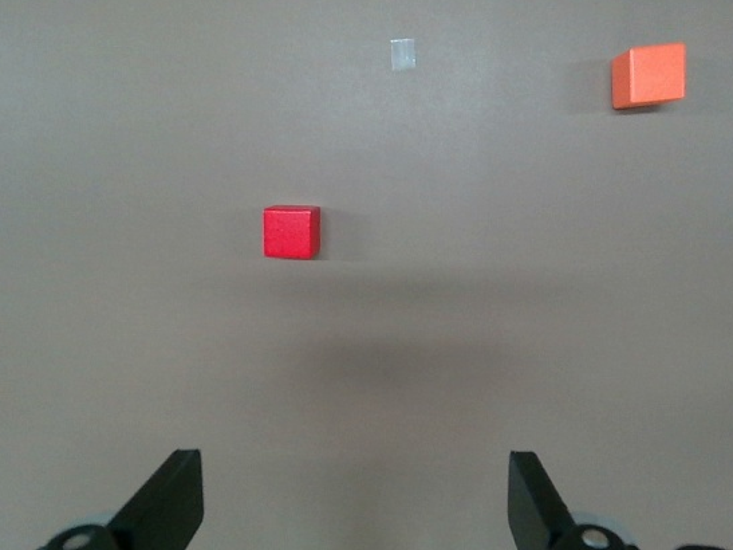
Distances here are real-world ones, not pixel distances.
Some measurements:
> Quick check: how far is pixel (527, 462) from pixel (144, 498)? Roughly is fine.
10cm.
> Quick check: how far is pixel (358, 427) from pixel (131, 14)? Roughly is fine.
50cm.
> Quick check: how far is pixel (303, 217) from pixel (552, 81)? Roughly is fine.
28cm.
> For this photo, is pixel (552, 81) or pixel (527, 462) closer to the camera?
Pixel (527, 462).
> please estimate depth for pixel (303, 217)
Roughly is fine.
51cm.
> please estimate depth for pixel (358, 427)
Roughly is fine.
60cm.
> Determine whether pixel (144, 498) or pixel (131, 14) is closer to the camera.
Pixel (144, 498).
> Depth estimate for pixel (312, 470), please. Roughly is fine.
61cm.
